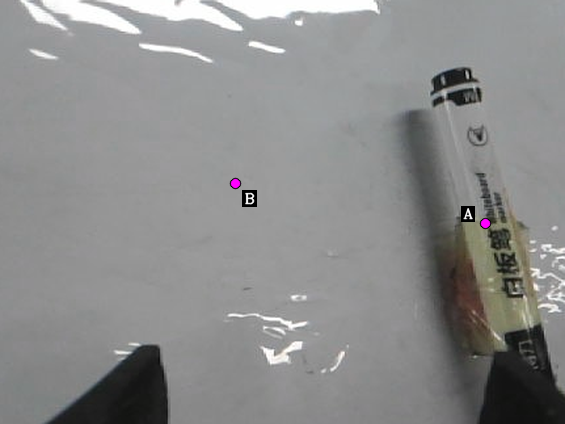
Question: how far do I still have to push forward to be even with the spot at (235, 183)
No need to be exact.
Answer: 9 centimeters.

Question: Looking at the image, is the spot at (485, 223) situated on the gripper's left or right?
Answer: Right.

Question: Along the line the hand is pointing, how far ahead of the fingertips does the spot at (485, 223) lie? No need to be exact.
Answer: 9 centimeters.

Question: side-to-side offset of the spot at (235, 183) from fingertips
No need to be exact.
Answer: 3 centimeters left.

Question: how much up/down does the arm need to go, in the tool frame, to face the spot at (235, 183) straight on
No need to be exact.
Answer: 1 centimeter up.

